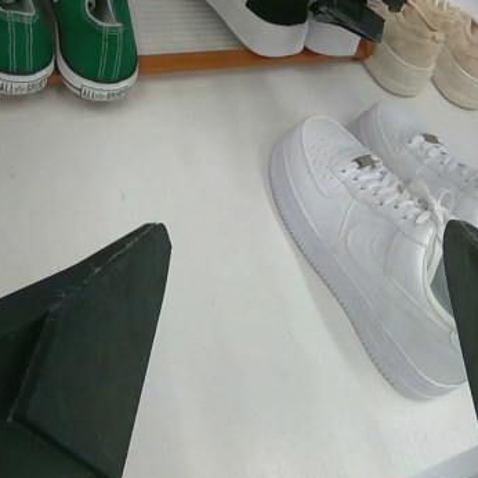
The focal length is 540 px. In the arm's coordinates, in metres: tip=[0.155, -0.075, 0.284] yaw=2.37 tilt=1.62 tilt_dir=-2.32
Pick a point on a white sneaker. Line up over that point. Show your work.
White sneaker: pixel (387, 127)
Spot straight below the gripper: (139, 471)
Error right in the image ≈ 0.177 m
Error up in the image ≈ 0.330 m
Image right, in the arm's axes = (cos(yaw), sin(yaw)) = (cos(2.37), sin(2.37)) = (-0.717, 0.697)
Image up, in the arm's axes = (-sin(yaw), cos(yaw)) = (-0.697, -0.717)
Move = error right · image right + error up · image up = 0.177 · (-0.717, 0.697) + 0.330 · (-0.697, -0.717) = (-0.357, -0.113) m
New position = tip + move = (0.155, -0.075) + (-0.357, -0.113) = (-0.202, -0.188) m
Length of the move = √((-0.357)² + (-0.113)²) = 0.374 m
Lined up already (within 0.02 m)? 0.374 ≥ 0.02, so no
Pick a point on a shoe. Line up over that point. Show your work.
Shoe: pixel (369, 238)
Spot straight below the gripper: (139, 471)
Error right in the image ≈ 0.137 m
Error up in the image ≈ 0.170 m
Image right, in the arm's axes = (cos(yaw), sin(yaw)) = (cos(2.37), sin(2.37)) = (-0.717, 0.697)
Image up, in the arm's axes = (-sin(yaw), cos(yaw)) = (-0.697, -0.717)
Move = error right · image right + error up · image up = 0.137 · (-0.717, 0.697) + 0.170 · (-0.697, -0.717) = (-0.217, -0.026) m
New position = tip + move = (0.155, -0.075) + (-0.217, -0.026) = (-0.062, -0.101) m
Length of the move = √((-0.217)² + (-0.026)²) = 0.219 m
Lined up already (within 0.02 m)? 0.219 ≥ 0.02, so no
